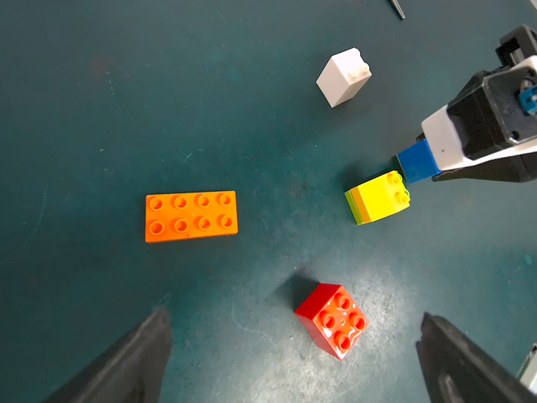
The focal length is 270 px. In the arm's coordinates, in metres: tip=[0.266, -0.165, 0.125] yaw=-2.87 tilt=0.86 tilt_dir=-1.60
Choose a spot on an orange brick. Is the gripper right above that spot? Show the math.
Orange brick: at (190, 214)
Spot straight below the gripper: (247, 307)
Offset right in the image ≈ -0.046 m
Offset up in the image ≈ 0.061 m
Image right, in the arm's axes = (cos(yaw), sin(yaw)) = (cos(-2.87), sin(-2.87)) = (-0.963, -0.268)
Image up, in the arm's axes = (-sin(yaw), cos(yaw)) = (0.268, -0.963)
Move = offset right · image right + offset up · image up = -0.046 · (-0.963, -0.268) + 0.061 · (0.268, -0.963) = (0.061, -0.046) m
Goal = tip + move = (0.266, -0.165) + (0.061, -0.046) = (0.327, -0.211) m
Distance to move = √(0.061² + (-0.046)²) = 0.076 m
Lined up (within 0.02 m)? 0.076 ≥ 0.02, so no
